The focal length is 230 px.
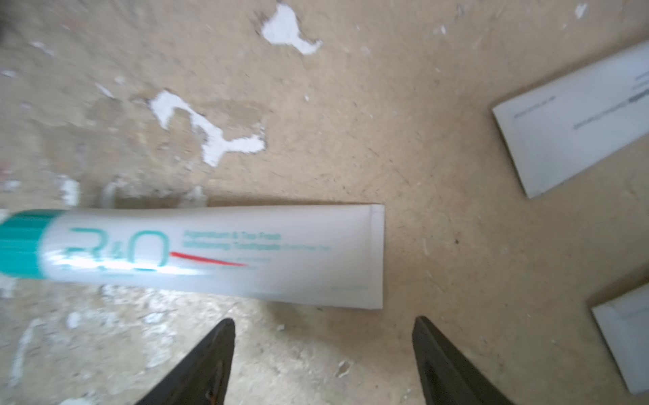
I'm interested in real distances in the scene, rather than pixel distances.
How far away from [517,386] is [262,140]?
182mm

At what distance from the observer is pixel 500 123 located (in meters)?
0.120

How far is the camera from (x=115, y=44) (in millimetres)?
119

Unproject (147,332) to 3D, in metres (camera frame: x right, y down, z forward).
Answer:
(-0.090, 0.062, 0.116)

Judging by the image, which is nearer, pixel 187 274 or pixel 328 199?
pixel 187 274

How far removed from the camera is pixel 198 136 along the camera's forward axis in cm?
11.9

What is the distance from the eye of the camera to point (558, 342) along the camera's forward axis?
0.122m

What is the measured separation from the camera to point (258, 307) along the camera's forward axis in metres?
0.118

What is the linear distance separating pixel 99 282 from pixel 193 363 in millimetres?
58

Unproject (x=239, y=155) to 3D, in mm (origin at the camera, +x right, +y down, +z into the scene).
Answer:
(-44, -23, 119)

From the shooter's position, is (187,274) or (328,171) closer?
(187,274)

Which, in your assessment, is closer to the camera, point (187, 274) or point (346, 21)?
point (187, 274)

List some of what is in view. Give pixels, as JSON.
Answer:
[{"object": "teal cap", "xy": [24, 244]}]

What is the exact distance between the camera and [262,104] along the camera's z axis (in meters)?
0.121

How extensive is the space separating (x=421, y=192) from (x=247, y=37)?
0.121m

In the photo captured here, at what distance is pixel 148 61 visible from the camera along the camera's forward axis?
120 mm

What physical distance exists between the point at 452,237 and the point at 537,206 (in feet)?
0.164

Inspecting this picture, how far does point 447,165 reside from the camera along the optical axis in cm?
12.3
